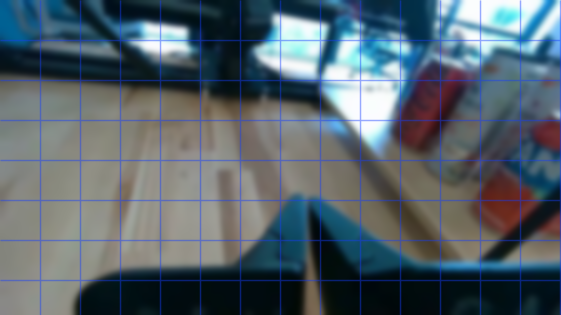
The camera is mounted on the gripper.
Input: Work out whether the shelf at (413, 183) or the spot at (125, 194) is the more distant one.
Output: The more distant is the shelf at (413, 183).
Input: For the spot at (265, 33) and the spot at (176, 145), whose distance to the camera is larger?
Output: The spot at (265, 33), I'd say.
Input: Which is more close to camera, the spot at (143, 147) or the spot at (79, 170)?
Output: The spot at (79, 170), I think.
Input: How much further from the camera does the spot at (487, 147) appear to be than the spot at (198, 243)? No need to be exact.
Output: The spot at (487, 147) is farther by 63mm.
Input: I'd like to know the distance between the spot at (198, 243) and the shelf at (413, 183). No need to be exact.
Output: Roughly 254mm in a straight line.
